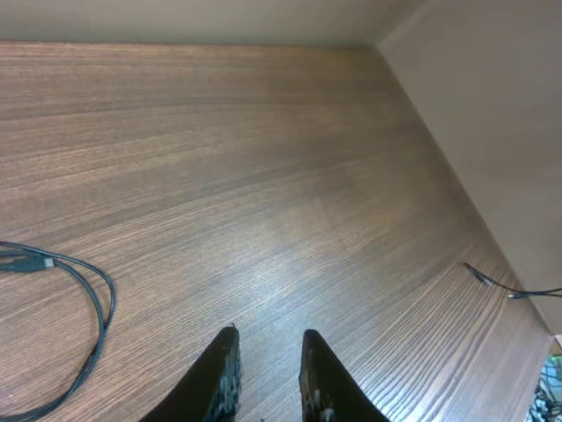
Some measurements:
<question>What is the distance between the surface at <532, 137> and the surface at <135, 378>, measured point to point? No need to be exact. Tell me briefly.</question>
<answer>Approximately 850 millimeters.</answer>
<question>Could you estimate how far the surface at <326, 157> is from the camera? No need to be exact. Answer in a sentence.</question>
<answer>It's 636 millimeters away.</answer>
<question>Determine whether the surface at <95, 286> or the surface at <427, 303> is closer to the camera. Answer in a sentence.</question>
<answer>Pretty sure it's the surface at <95, 286>.</answer>
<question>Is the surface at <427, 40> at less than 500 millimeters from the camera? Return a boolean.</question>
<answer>false</answer>
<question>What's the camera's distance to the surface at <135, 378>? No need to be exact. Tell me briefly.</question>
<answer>Maybe 341 millimeters.</answer>
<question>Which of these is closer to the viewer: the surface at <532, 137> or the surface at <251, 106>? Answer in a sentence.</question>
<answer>That would be the surface at <251, 106>.</answer>
